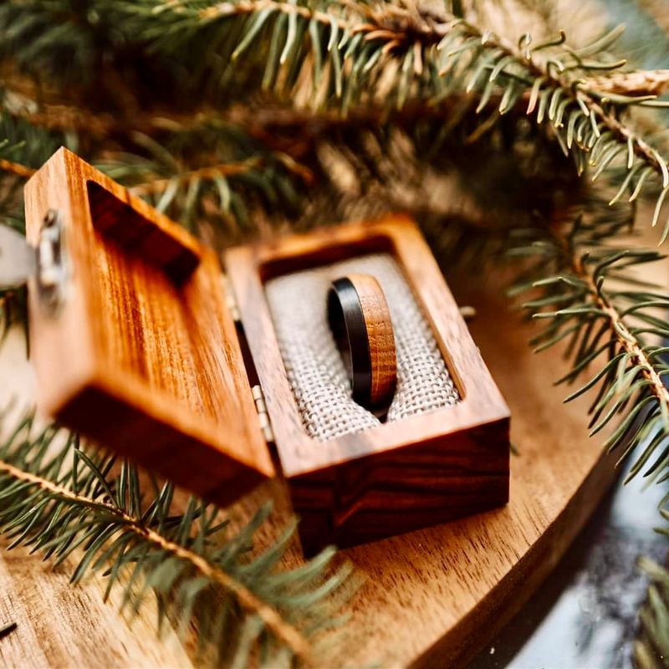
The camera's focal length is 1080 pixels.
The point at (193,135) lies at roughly 21.6cm from the camera.
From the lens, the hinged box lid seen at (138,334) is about 16.3cm away.
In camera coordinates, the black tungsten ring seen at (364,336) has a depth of 17.9cm.
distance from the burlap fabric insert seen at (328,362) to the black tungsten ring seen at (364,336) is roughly 1.5cm
